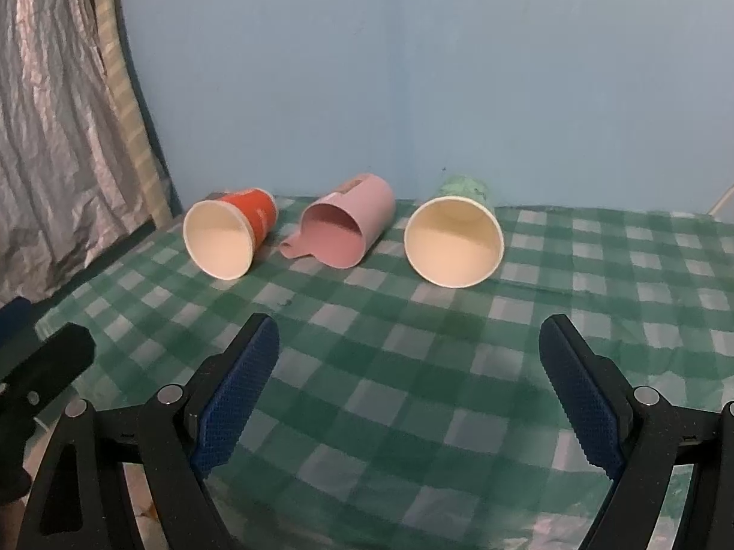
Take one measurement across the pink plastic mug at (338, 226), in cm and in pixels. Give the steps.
True size ≈ 11.0 cm
Opposite edges: (315, 257), (378, 176)
Size in the image = sqrt((378 - 315)^2 + (257 - 176)^2) = 103 px
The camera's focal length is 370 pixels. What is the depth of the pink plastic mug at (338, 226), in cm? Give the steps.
Depth = focal length * true size / size in the image = 370 * 11.0 / 103 = 39.5 cm
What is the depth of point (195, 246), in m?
0.358
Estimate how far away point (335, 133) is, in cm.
49.0
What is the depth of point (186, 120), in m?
0.551
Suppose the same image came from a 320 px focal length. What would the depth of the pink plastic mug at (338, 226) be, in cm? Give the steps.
Depth = focal length * true size / size in the image = 320 * 11.0 / 103 = 34.2 cm
